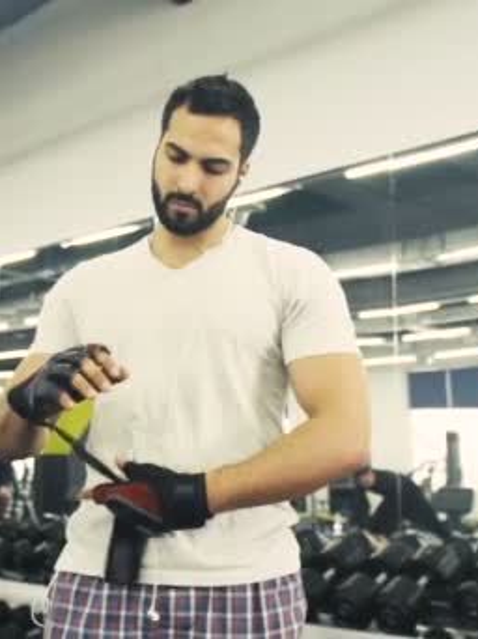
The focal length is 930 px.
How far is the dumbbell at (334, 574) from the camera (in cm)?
330.5
